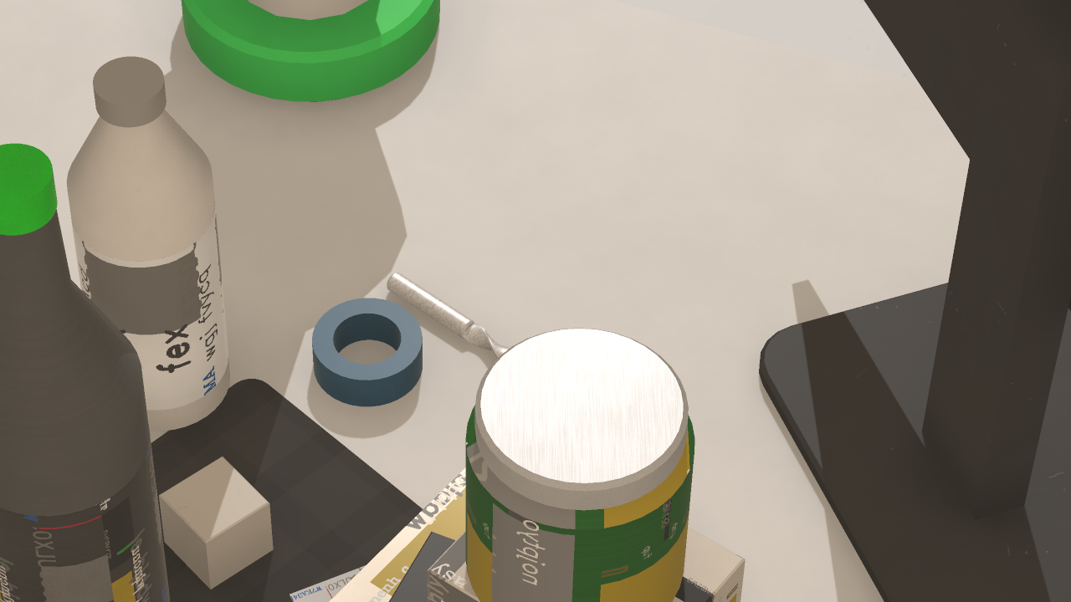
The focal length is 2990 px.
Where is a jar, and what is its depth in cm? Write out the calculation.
Position in the image: (578, 472)
Endpoints: (465, 464), (693, 464)
Apparent size = 693 - 465 = 228 px
Real size ≈ 8.3 cm
Depth = focal length × real size / apparent size = 2990 × 8.3 / 228 = 108.8 cm
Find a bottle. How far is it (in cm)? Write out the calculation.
Position in the image: (152, 242)
Endpoints: (76, 252), (217, 234)
Apparent size = √((217 - 76)² + (252 - 234)²) = 142 px
Real size ≈ 6.2 cm
Depth = focal length × real size / apparent size = 2990 × 6.2 / 142 = 130.5 cm
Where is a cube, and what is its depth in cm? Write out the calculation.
Position in the image: (216, 522)
Endpoints: (188, 477), (245, 567)
Apparent size = √((245 - 188)² + (567 - 477)²) = 107 px
Real size ≈ 4.8 cm
Depth = focal length × real size / apparent size = 2990 × 4.8 / 107 = 134.1 cm
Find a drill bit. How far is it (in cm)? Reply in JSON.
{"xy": [443, 313], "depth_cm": 142.7}
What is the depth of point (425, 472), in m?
1.372
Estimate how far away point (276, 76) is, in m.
1.519
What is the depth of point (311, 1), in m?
1.517
